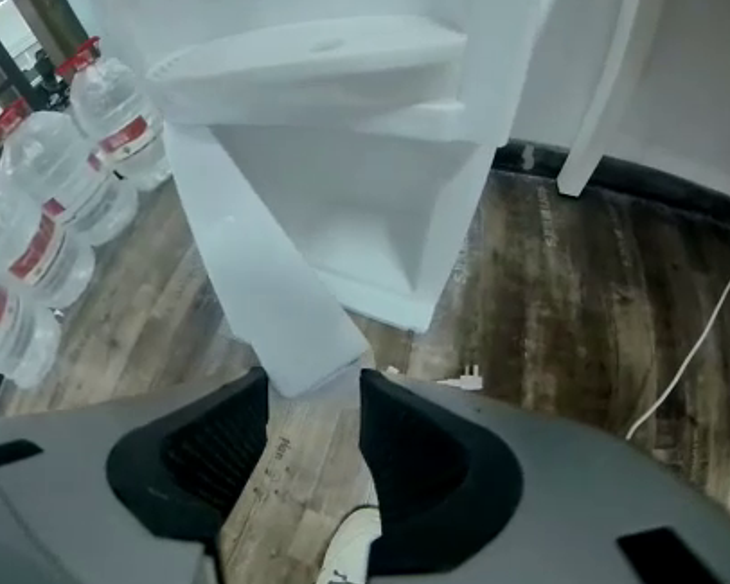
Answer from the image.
The distance between the camera and the point at x=114, y=381 comes out to 47.2 cm.
From the lens, the point at x=196, y=338 is about 51.4 cm away.
Measured in 3D, the distance from the point at x=110, y=245 to the point at x=146, y=60 is 83.9 cm.
The distance from the point at x=507, y=369 to the point at x=540, y=358 is 6.5 cm.
From the lens, the point at x=146, y=60 is about 12.1 cm away.
Looking through the camera, the point at x=507, y=369 is about 45.4 cm away.
The distance from the camera to the point at x=540, y=358 is 45.6 cm.
The depth of the point at x=124, y=236 is 65.0 cm.
